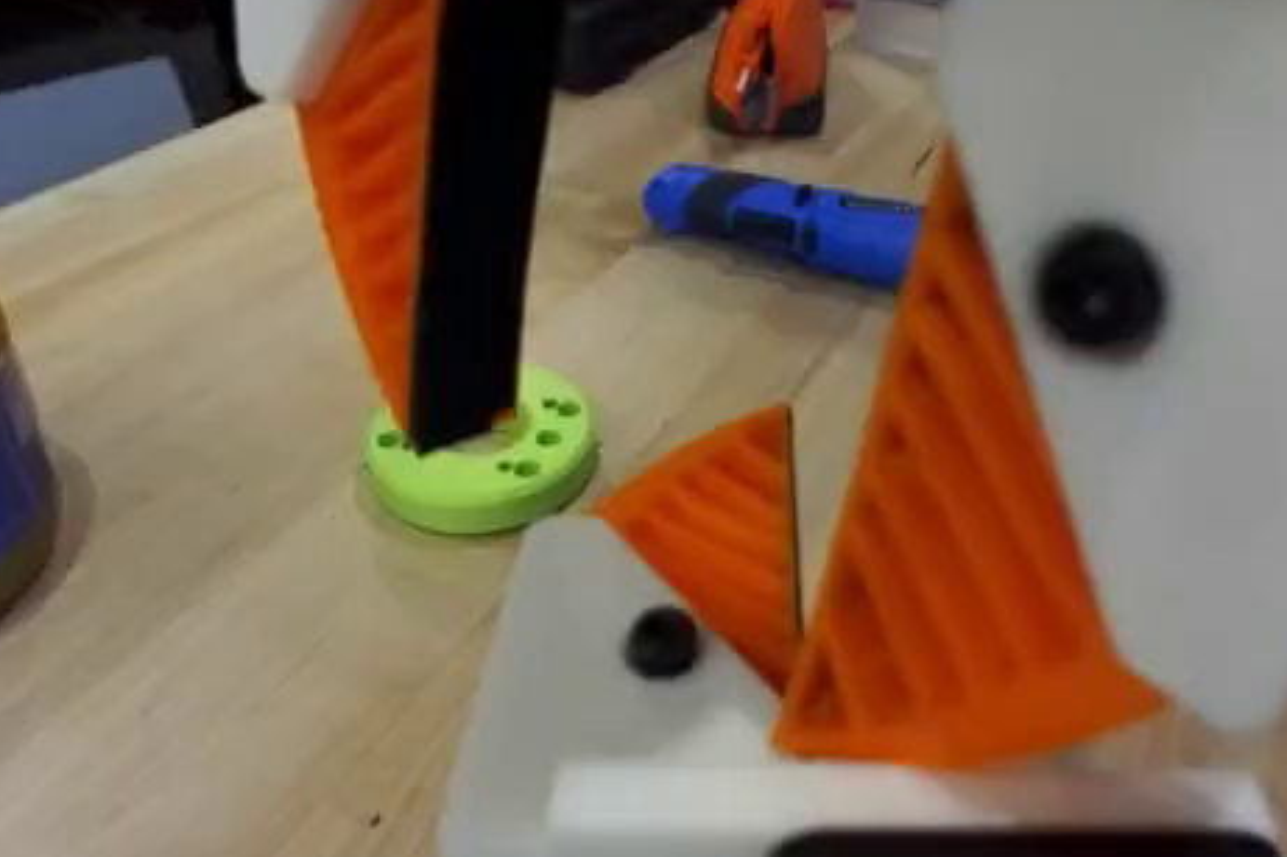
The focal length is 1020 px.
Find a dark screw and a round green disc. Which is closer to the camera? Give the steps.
Dark screw: at (665, 643), depth ~ 10.9 cm
Round green disc: at (498, 481), depth ~ 38.0 cm
Depths: 10.9 < 38.0
Closer: dark screw
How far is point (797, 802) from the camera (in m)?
0.092
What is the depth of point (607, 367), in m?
0.477
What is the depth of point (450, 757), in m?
0.312
